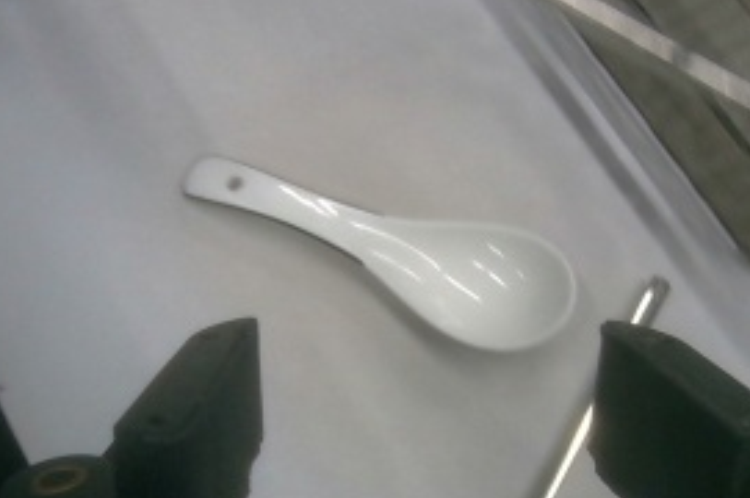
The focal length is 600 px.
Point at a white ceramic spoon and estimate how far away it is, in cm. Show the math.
Position in the image: (424, 255)
Endpoints: (183, 184), (572, 313)
Span in the image = √((572 - 183)² + (313 - 184)²) = 410 px
Physical span ≈ 13.4 cm
Depth = focal length × physical span / span in the image = 600 × 13.4 / 410 = 19.6 cm
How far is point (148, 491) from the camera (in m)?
0.068
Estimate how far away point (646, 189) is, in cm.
22.0
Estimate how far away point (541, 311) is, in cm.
18.5
